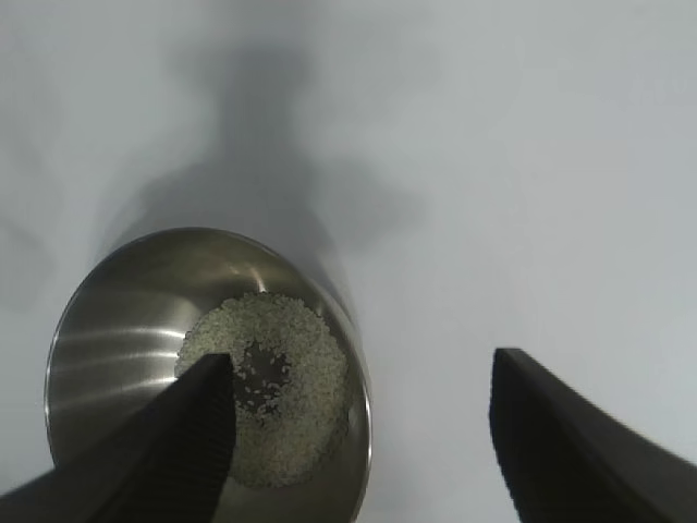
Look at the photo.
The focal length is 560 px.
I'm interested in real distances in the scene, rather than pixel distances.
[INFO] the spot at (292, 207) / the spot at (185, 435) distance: 31.1 cm
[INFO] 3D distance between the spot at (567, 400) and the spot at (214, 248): 27.2 cm
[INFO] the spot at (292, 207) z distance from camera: 39.6 cm
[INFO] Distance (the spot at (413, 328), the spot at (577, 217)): 12.4 cm
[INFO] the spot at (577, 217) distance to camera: 34.7 cm
